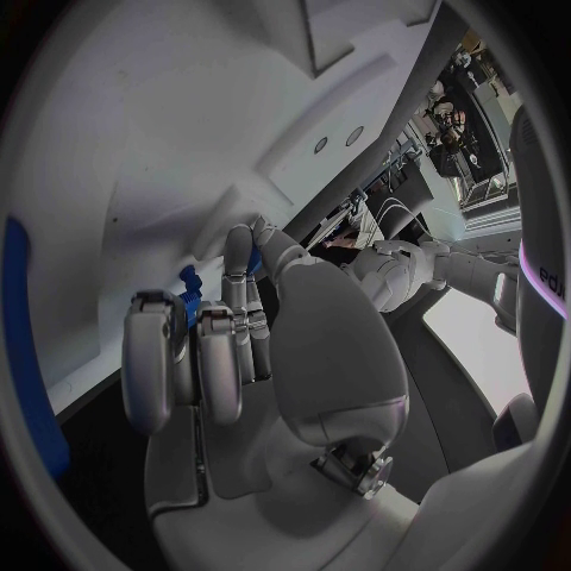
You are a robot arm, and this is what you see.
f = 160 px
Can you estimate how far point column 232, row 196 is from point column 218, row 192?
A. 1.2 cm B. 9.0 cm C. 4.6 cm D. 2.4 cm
A. 1.2 cm
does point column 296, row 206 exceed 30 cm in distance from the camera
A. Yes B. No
B. No
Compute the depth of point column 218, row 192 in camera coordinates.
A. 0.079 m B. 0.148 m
A. 0.079 m
